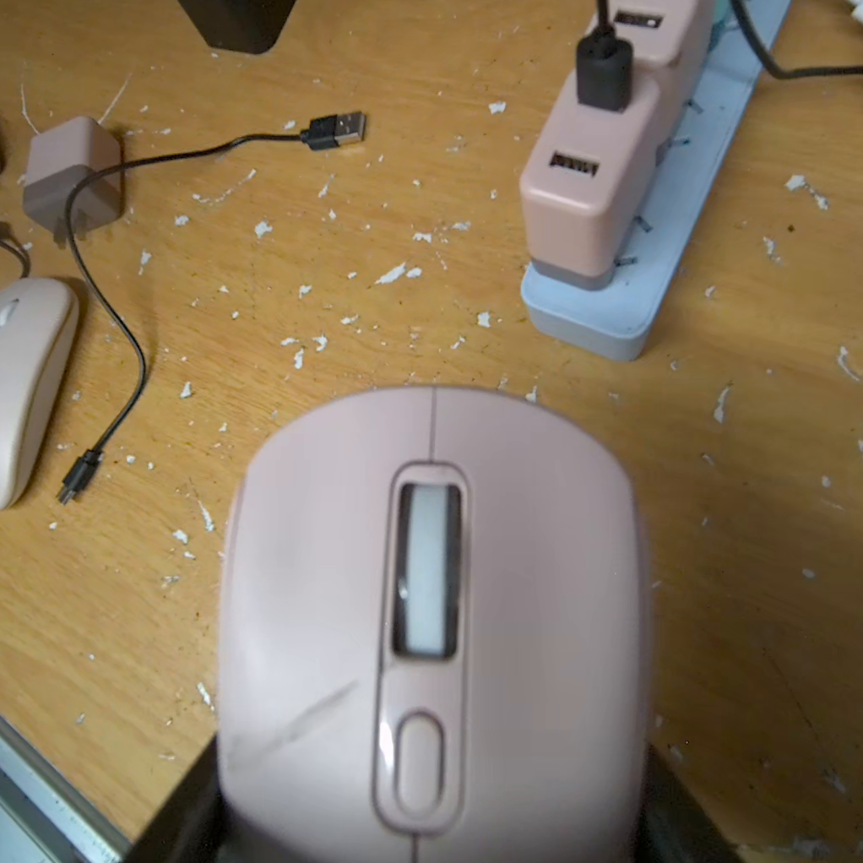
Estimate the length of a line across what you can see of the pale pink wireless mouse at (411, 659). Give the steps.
Real size ≈ 5.3 cm
Endpoints: (219, 659), (649, 659)
Size in the image = 649 − 219 = 430 px
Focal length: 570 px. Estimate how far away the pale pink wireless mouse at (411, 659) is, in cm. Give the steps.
Depth = focal length × real size / size in the image = 570 × 5.3 / 430 = 7.0 cm
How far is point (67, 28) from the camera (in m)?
0.355
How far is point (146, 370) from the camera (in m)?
0.269
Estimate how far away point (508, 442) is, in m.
0.075
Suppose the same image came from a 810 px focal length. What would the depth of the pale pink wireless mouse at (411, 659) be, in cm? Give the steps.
Depth = focal length × real size / size in the image = 810 × 5.3 / 430 = 10.0 cm
